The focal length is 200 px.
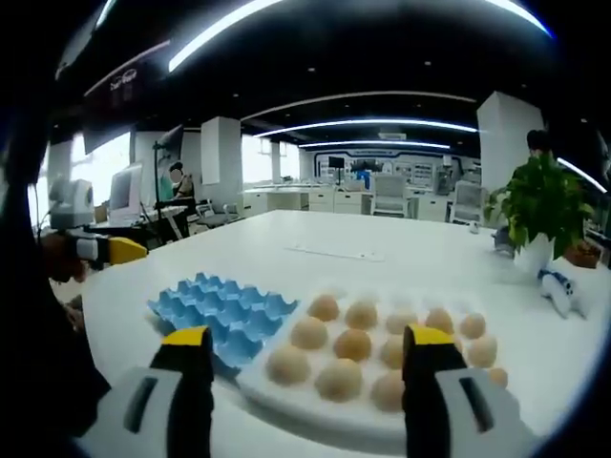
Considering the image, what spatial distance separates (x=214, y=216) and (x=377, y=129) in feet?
17.57

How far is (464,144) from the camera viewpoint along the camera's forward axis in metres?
4.67

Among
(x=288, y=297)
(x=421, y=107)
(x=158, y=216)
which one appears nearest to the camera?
(x=288, y=297)

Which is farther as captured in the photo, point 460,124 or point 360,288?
point 460,124

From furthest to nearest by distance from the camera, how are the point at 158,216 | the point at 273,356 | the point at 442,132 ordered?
1. the point at 442,132
2. the point at 158,216
3. the point at 273,356

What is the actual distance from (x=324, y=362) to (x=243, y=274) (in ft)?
1.03

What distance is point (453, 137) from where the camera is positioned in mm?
4658

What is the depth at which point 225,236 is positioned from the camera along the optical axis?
2.512 feet

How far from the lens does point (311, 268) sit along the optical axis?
1.535 ft

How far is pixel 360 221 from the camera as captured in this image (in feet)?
3.05

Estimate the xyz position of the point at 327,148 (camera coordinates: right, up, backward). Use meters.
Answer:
(0.642, 2.863, -6.069)

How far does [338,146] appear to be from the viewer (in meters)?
6.07

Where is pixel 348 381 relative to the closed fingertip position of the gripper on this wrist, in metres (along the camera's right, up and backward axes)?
(0.024, -0.069, -0.009)

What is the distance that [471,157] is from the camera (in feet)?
15.39

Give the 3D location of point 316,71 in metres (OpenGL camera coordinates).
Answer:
(0.128, 2.567, -2.327)

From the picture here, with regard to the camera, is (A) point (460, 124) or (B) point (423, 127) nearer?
(A) point (460, 124)

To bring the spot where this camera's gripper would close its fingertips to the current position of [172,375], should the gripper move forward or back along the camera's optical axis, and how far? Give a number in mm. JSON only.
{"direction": "back", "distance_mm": 76}

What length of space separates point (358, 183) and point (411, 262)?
2.55 metres

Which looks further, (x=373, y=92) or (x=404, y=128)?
(x=404, y=128)

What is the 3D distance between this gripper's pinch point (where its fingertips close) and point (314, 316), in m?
0.13

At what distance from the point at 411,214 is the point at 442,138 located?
4830 mm

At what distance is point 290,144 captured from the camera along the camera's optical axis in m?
6.00

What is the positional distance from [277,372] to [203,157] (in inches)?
194.99

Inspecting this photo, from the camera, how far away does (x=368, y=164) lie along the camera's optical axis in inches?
210.13

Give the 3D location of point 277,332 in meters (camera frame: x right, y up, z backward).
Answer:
(-0.037, -0.116, -0.219)

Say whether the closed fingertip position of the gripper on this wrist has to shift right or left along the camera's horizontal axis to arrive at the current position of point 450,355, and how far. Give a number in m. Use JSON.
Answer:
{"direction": "right", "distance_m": 0.054}

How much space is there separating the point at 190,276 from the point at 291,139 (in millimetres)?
6445
